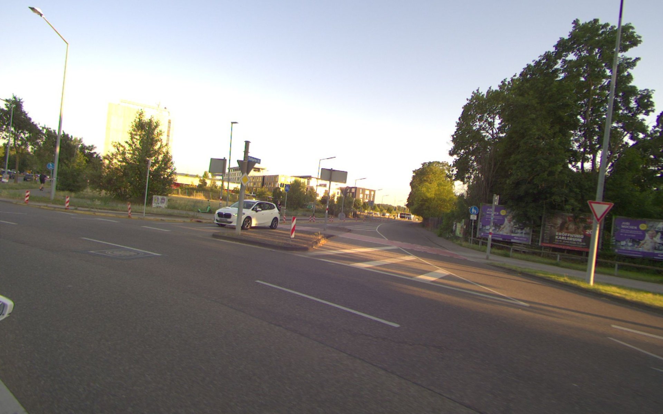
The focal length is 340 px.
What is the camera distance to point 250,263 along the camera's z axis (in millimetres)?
8552

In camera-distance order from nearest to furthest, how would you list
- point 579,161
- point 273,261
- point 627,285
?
point 273,261 → point 627,285 → point 579,161

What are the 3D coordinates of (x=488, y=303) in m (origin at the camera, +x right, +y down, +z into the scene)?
(3.42, 1.85, 7.50)

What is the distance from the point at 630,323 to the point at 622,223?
2145 cm

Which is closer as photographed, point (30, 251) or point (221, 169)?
point (30, 251)

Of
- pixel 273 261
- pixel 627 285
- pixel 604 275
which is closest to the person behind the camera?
pixel 273 261

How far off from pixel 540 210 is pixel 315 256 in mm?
20832

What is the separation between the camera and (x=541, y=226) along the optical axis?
28.0m

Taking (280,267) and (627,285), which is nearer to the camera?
(280,267)

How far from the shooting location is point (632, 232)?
2357 centimetres

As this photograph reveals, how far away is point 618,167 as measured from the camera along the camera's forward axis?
77.3ft

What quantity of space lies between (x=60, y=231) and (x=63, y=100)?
1601cm

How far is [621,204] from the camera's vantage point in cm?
2439

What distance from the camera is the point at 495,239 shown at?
26.7 m

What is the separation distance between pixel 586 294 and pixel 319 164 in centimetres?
4216

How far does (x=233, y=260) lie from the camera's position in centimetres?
853

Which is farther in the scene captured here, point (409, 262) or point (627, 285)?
point (627, 285)

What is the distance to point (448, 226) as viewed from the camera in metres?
35.9

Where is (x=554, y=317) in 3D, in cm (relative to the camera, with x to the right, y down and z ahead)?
(453, 199, 696)

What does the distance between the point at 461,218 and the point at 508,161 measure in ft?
22.5

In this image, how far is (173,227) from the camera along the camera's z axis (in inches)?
589

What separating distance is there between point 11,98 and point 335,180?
48.0 meters

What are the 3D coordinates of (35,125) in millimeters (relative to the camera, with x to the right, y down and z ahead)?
(-39156, -11486, 44894)
